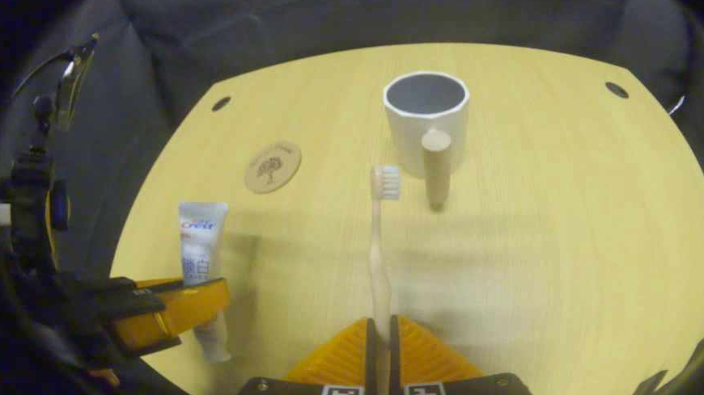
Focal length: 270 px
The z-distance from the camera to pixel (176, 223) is thirty-five centimetres.
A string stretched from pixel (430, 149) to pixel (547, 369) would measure twenty-five centimetres.
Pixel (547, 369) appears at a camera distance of thirteen centimetres.
